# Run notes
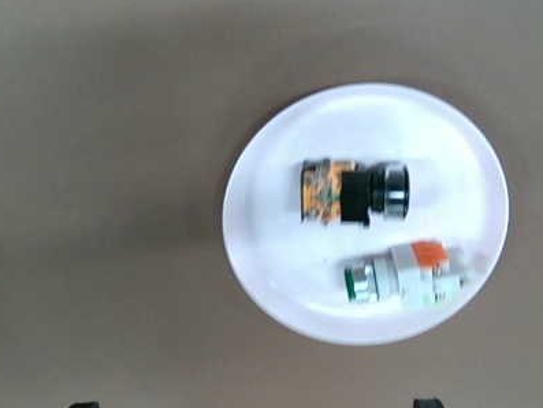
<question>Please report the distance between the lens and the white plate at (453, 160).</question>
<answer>From the viewpoint of this photo, the white plate at (453, 160) is 0.339 m away.</answer>
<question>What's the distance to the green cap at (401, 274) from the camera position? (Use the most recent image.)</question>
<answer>The distance between the lens and the green cap at (401, 274) is 0.336 m.</answer>
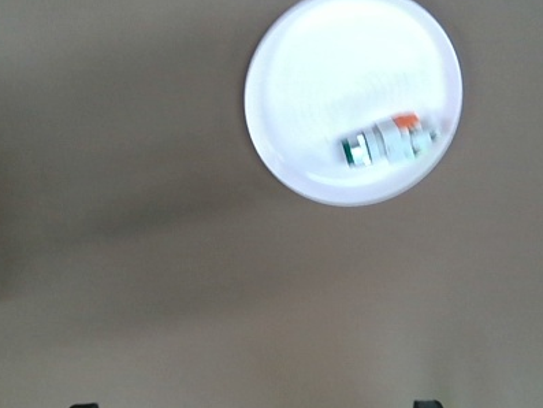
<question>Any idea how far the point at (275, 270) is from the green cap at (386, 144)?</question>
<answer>Going straight from the point at (275, 270) to the green cap at (386, 144) covers 0.176 m.</answer>
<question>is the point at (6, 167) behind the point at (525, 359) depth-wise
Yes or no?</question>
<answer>No.</answer>
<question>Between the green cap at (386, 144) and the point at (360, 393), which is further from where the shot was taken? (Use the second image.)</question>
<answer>Comparing how far the point at (360, 393) and the green cap at (386, 144) are from the camera, the farther is the point at (360, 393).</answer>
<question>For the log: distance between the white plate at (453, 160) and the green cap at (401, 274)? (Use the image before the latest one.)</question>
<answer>The green cap at (401, 274) lies at a distance from the white plate at (453, 160) of about 0.081 m.</answer>
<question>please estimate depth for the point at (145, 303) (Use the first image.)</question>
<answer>The point at (145, 303) is at a depth of 0.400 m.</answer>
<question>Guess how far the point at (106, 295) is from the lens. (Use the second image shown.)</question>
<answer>Relative to the camera, the point at (106, 295) sits at a depth of 0.548 m.</answer>
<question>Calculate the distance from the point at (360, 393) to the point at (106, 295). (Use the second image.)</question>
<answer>The Euclidean distance from the point at (360, 393) to the point at (106, 295) measures 0.308 m.</answer>
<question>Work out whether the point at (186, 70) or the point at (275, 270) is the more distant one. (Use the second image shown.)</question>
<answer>Of the point at (186, 70) and the point at (275, 270), the more distant from the viewpoint is the point at (275, 270).</answer>
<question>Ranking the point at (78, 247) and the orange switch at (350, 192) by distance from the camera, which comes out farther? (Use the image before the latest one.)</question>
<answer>When the point at (78, 247) and the orange switch at (350, 192) are compared by camera distance, the farther is the point at (78, 247).</answer>
